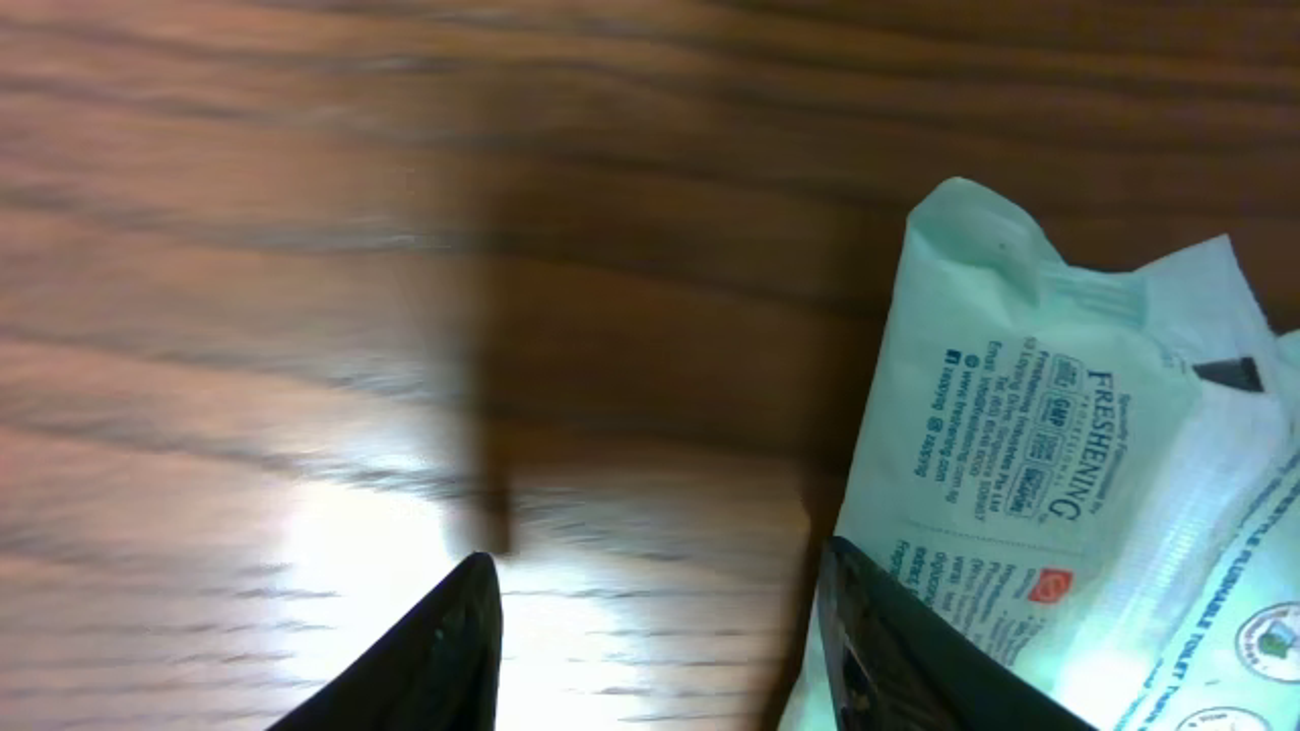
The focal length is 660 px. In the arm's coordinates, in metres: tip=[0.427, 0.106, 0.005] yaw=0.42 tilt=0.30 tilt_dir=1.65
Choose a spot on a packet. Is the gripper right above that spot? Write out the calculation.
Packet: pixel (1071, 437)
Where the gripper would land: (634, 560)
Error right in the picture ~ 0.065 m
Error up in the picture ~ 0.023 m
Picture right, in the arm's axes = (cos(yaw), sin(yaw)) = (cos(0.42), sin(0.42)) = (0.913, 0.408)
Picture up, in the arm's axes = (-sin(yaw), cos(yaw)) = (-0.408, 0.913)
Move = error right * picture right + error up * picture up = 0.065 * (0.913, 0.408) + 0.023 * (-0.408, 0.913) = (0.050, 0.048) m
Target = tip + move = (0.427, 0.106) + (0.050, 0.048) = (0.477, 0.154) m
Length of the move = sqrt(0.050**2 + 0.048**2) = 0.069 m
Lined up (within 0.02 m)? 0.069 >= 0.02, so no
